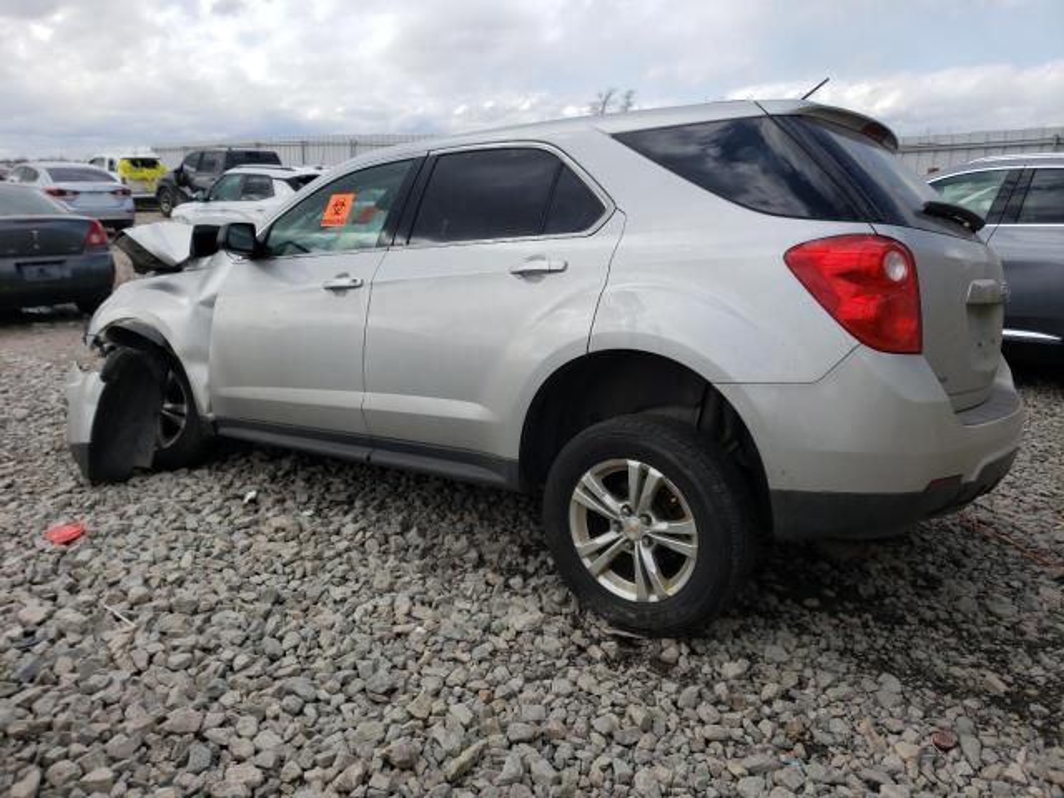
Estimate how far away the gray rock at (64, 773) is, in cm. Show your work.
Endpoints: (47, 781), (78, 764)
Actual size ≈ 9.4 cm
Size in pixels = √((78 − 47)² + (781 − 764)²) = 35 px
Focal length ≈ 800 px
Depth = focal length × actual size / size in pixels = 800 × 9.4 / 35 = 214.9 cm
